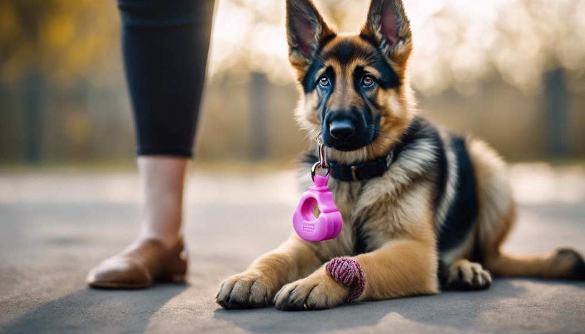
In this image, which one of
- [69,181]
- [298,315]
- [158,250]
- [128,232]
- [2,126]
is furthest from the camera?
[2,126]

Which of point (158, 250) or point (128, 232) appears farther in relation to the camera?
point (128, 232)

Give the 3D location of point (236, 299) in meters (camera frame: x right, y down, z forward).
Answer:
(-0.23, 0.56, 2.50)

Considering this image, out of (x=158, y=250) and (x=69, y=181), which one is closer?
(x=158, y=250)

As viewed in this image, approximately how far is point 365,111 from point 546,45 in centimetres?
2177

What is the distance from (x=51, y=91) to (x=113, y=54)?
2735mm

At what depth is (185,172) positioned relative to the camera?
12.0 feet

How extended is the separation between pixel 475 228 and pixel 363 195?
1060 mm

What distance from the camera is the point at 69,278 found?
11.1 ft

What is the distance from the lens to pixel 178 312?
8.23 feet

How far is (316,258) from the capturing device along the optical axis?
320 centimetres

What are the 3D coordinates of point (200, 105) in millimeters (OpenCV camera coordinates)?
(-591, -395, 3802)

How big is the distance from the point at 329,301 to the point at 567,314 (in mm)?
958

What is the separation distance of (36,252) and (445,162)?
117 inches

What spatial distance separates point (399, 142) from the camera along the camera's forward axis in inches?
134

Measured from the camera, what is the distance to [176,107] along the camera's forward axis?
11.9ft

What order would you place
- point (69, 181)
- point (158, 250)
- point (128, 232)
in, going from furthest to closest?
point (69, 181) → point (128, 232) → point (158, 250)

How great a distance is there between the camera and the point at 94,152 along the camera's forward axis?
21.2 metres

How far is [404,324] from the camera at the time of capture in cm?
219

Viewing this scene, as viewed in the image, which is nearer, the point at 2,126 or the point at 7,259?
the point at 7,259

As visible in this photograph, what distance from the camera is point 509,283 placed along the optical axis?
3.30 metres

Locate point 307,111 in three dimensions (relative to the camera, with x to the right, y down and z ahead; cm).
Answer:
(9, -34, 359)

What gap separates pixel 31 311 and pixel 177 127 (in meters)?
1.44
